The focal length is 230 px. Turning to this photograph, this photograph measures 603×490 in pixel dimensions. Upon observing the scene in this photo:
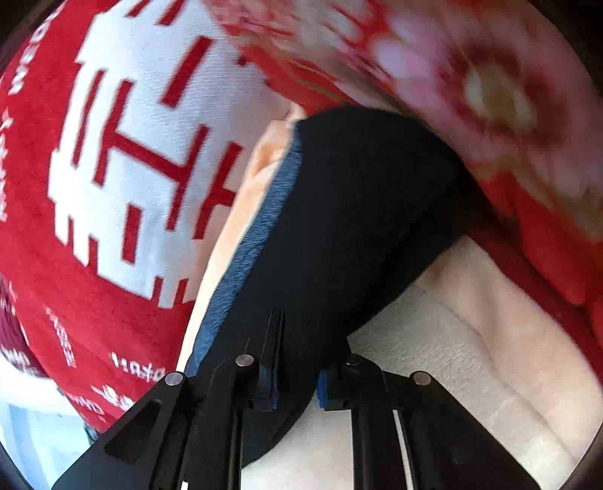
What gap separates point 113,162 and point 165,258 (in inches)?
5.57

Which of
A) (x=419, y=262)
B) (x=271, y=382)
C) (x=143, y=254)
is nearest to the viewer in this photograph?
(x=271, y=382)

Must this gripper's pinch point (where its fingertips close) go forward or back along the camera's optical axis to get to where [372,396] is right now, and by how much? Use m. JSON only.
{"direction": "back", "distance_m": 0.071}

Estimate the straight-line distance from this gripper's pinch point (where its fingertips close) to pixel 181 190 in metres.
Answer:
0.195

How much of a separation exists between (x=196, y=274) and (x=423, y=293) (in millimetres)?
288

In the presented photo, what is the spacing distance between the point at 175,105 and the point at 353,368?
0.826ft

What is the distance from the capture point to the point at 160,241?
25.1 cm

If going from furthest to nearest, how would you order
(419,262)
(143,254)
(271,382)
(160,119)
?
(143,254) > (160,119) > (419,262) > (271,382)

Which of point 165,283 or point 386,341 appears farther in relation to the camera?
point 165,283

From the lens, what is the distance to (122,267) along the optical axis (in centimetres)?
24.5

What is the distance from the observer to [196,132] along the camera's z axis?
196mm

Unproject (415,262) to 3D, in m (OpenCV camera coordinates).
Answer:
(0.059, 0.003, 0.104)

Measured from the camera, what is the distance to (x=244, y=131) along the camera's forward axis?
0.217 metres

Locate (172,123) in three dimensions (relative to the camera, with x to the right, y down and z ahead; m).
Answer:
(-0.123, -0.132, 0.179)

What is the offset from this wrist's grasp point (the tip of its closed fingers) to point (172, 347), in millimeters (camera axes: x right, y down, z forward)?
(-239, 138, 247)

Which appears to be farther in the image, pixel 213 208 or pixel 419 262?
pixel 213 208

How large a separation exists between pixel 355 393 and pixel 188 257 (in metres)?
0.279

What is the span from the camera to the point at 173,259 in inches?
10.86

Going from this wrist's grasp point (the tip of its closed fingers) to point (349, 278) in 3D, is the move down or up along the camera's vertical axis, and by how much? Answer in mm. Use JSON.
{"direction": "up", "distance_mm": 27}

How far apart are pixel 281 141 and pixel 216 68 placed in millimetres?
108

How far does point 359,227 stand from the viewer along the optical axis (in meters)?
0.102

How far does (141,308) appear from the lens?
29.6cm

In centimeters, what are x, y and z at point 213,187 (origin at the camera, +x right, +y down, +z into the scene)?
(-9.3, -7.9, 24.3)

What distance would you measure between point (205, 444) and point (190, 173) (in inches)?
9.63

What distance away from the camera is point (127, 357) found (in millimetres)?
355

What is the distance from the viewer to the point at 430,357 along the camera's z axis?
0.094 meters

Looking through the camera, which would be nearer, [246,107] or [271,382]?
[271,382]
